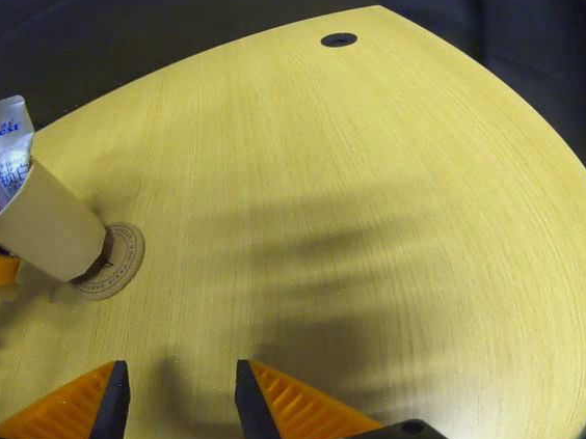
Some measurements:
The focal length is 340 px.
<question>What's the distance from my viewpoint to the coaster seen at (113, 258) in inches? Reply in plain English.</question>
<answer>The distance from the camera to the coaster seen at (113, 258) comes out to 11.0 inches.</answer>
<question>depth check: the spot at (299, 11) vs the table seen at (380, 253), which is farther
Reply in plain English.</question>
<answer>Between the spot at (299, 11) and the table seen at (380, 253), the one lying at greater depth is the spot at (299, 11).</answer>
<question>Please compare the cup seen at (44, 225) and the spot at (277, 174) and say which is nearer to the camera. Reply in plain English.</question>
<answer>The nearer to the camera, of the cup seen at (44, 225) and the spot at (277, 174), is the cup seen at (44, 225).</answer>
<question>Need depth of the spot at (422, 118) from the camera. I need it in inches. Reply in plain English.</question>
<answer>The spot at (422, 118) lies at roughly 11.4 inches from the camera.</answer>
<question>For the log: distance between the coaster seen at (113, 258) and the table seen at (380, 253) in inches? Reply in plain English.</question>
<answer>The coaster seen at (113, 258) and the table seen at (380, 253) are 9.2 inches apart.</answer>
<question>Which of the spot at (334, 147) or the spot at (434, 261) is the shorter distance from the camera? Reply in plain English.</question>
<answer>The spot at (334, 147) and the spot at (434, 261) differ in depth, and the closer of them is the spot at (434, 261).</answer>
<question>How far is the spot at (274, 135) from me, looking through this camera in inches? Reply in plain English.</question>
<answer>The depth of the spot at (274, 135) is 12.8 inches.</answer>
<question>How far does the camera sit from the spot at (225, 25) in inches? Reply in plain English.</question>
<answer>The camera sees the spot at (225, 25) at a depth of 18.6 inches.</answer>
